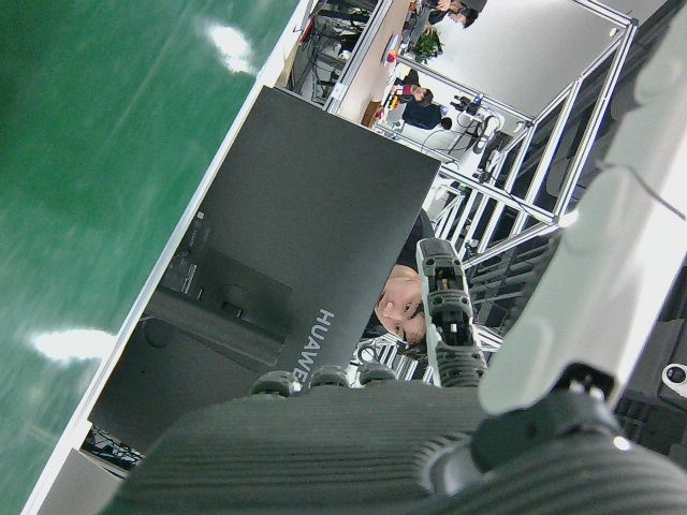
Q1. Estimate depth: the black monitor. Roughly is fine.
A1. 606 mm.

